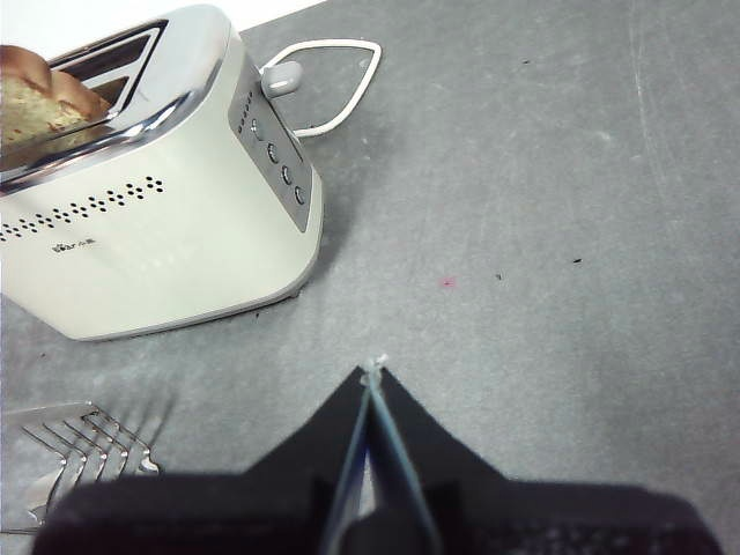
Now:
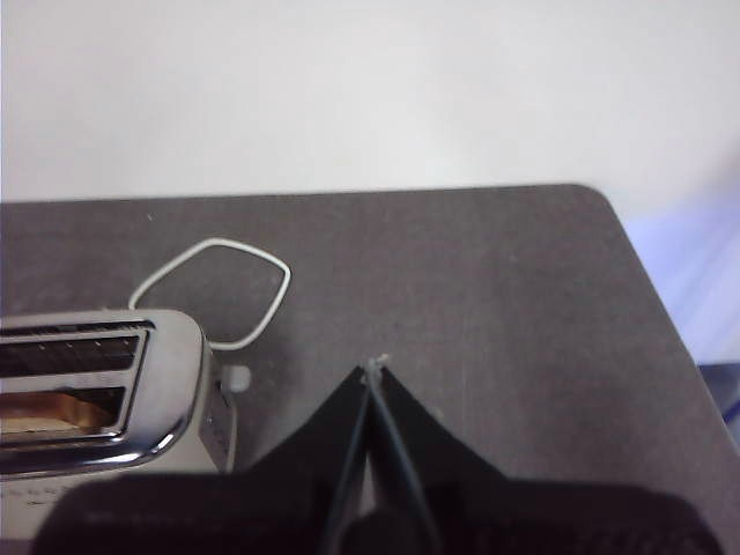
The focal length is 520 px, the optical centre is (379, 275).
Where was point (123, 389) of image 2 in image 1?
[127, 78]
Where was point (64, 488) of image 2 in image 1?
[72, 206]
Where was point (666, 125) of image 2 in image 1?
out of view
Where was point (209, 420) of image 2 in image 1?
[252, 127]
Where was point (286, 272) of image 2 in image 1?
[375, 50]
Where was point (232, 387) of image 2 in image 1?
[277, 86]
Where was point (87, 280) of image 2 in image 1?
hidden
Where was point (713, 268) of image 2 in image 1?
out of view
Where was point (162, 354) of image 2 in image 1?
[174, 41]
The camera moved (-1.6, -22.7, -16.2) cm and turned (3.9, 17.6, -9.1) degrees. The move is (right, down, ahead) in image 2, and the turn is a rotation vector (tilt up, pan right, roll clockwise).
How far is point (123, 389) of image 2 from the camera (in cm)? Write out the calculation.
Same point in image 1: (127, 78)
Lens distortion: small
Corrected for the turn = (127, 78) rotated by (-3.9, -17.6, 9.1) degrees = (-58, 21)
Shift in y = 21 - 389 = -368 px
Pixels from centre = 21 - 275 = -254 px
Depth = (focal length * move down - pixels from centre * move ahead) / shift = (520 * (-22.7) - (-254) * (-16.2)) / (-368) = (-11804 - 4114.8) / (-368) = -15918.8 / (-368) = 43.3 cm
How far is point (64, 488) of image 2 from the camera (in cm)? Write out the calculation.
Same point in image 1: (72, 206)
Lens distortion: small
Corrected for the turn = (72, 206) rotated by (-3.9, -17.6, 9.1) degrees = (-176, 152)
Shift in y = 152 - 488 = -336 px
Pixels from centre = 152 - 275 = -123 px
Depth = (focal length * move down - pixels from centre * move ahead) / shift = (520 * (-22.7) - (-123) * (-16.2)) / (-336) = (-11804 - 1992.6) / (-336) = -13796.6 / (-336) = 41.1 cm
